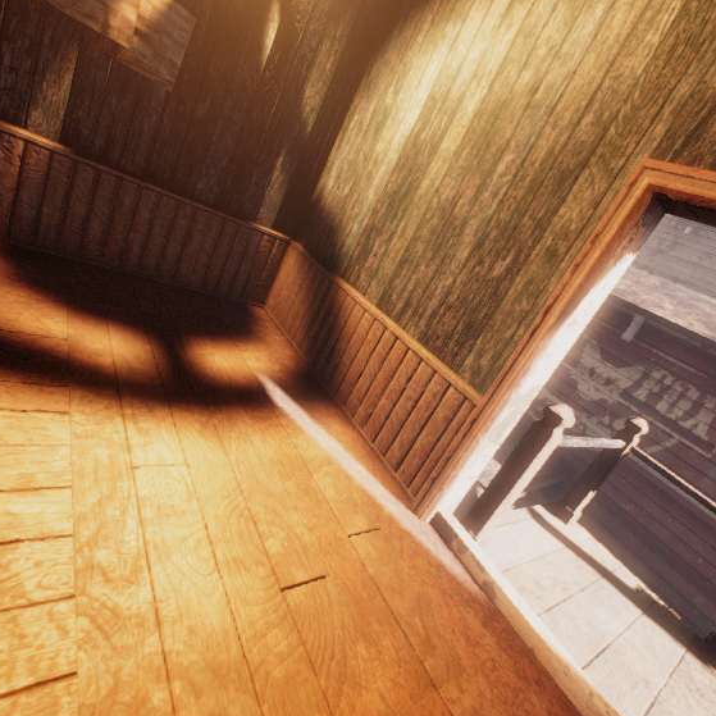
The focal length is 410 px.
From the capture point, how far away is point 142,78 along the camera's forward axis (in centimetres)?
323

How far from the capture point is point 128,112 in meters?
3.29

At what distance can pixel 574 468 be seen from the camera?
7.33 meters

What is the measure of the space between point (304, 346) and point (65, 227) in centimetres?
219

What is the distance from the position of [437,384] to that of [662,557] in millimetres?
6177

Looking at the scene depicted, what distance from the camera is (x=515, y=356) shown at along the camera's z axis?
2.28m

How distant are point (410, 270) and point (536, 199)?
3.30 feet

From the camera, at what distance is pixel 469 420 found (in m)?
2.44

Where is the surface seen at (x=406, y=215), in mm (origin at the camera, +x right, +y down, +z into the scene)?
(393, -1133, 3249)

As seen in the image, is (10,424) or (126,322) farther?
(126,322)

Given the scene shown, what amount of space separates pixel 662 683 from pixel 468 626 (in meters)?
1.59

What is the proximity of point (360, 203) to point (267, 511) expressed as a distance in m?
2.78

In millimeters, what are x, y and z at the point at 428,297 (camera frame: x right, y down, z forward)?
(514, -438, 2950)

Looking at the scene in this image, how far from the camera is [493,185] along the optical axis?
2668 mm

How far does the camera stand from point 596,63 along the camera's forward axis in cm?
227

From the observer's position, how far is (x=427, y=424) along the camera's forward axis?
8.98ft

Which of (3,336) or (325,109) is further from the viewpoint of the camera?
(325,109)

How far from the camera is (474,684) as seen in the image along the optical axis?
1763 millimetres

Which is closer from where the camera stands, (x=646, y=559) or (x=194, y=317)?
(x=194, y=317)

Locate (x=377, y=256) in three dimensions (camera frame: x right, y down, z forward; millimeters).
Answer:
(168, -854, 3444)

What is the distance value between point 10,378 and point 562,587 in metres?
3.66

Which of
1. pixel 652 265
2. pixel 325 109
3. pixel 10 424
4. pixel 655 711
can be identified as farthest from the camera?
pixel 652 265

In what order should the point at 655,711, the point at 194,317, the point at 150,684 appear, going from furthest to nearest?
the point at 194,317
the point at 655,711
the point at 150,684
